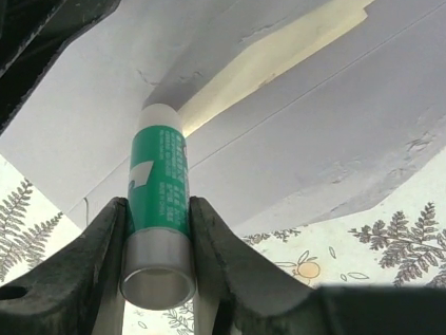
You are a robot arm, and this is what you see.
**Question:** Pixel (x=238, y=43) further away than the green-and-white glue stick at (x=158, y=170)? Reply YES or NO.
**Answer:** YES

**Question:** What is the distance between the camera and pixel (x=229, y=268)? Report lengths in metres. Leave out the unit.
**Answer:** 0.088

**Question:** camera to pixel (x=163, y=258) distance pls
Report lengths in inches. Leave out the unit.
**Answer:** 4.4

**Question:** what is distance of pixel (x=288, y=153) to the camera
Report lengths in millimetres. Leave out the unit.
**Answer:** 187

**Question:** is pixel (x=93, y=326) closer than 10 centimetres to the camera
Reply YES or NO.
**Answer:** YES

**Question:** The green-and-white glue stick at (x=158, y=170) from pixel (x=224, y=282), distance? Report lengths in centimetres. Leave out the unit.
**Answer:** 6.4

